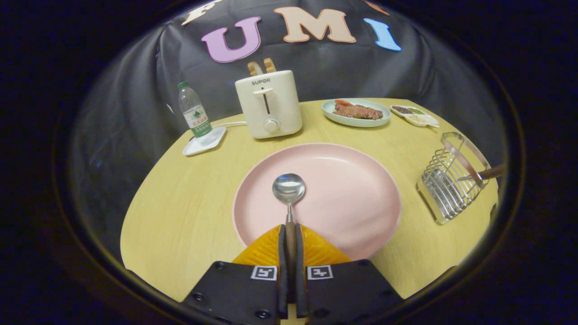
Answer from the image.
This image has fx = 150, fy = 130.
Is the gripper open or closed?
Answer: Closed on a spoon handle
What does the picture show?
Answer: A gripper holds a spoon over a pink plate on a table, with a white toaster, a bottle, a plate of food and a wire rack around it.
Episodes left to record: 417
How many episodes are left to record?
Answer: 417 episodes
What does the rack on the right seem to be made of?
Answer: It seems to be made of metal wire.
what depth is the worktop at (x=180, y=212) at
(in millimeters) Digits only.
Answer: 195
